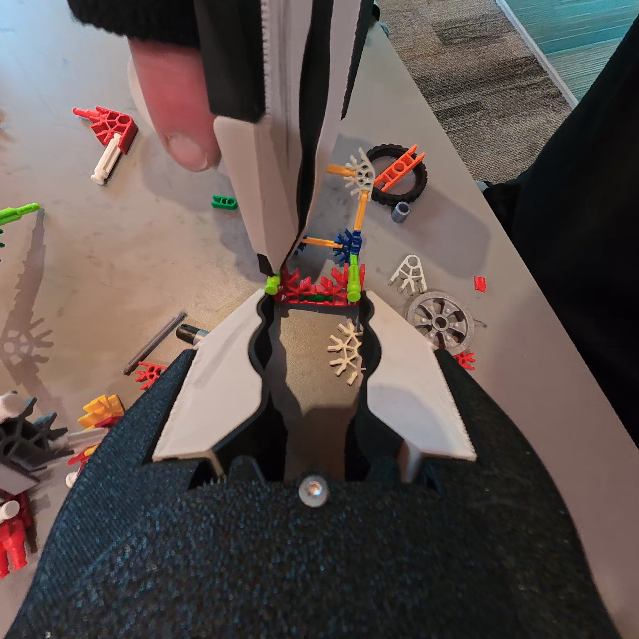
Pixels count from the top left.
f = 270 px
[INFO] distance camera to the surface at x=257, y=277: 0.16 m.
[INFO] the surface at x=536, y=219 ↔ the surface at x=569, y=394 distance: 0.13 m.
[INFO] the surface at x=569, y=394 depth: 0.16 m.
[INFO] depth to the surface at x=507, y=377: 0.16 m.
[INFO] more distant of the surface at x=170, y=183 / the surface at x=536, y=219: The surface at x=536, y=219.
